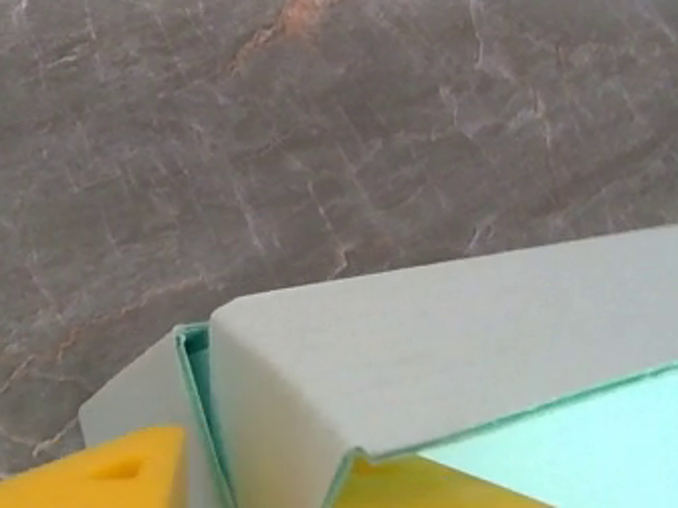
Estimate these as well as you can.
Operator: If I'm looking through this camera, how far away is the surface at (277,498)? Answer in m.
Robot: 0.083 meters
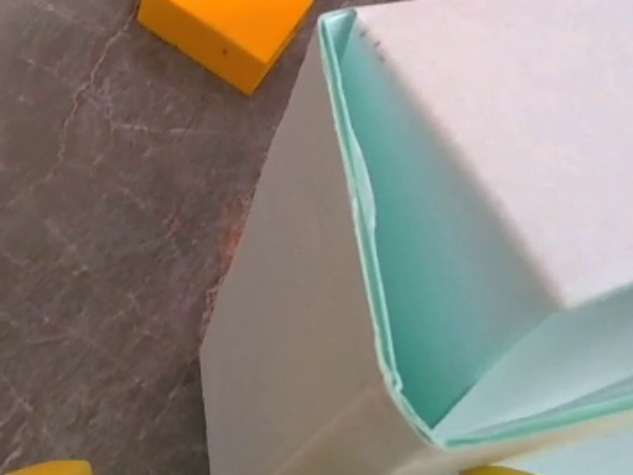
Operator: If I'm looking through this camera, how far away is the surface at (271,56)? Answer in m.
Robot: 0.189 meters
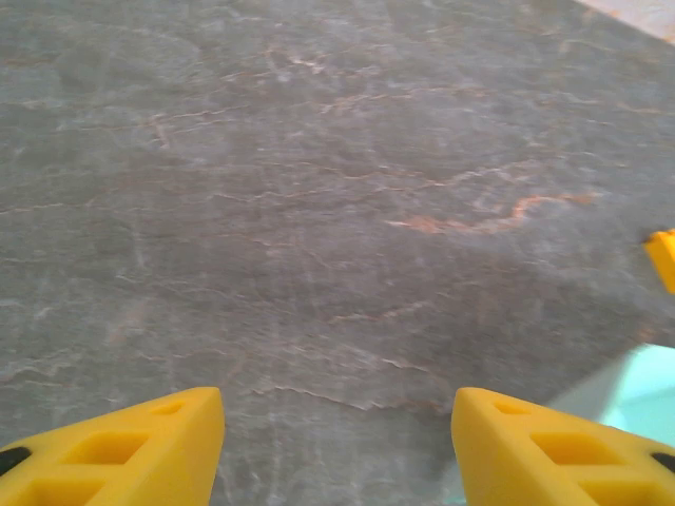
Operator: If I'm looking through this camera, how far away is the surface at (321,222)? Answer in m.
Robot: 0.226 meters
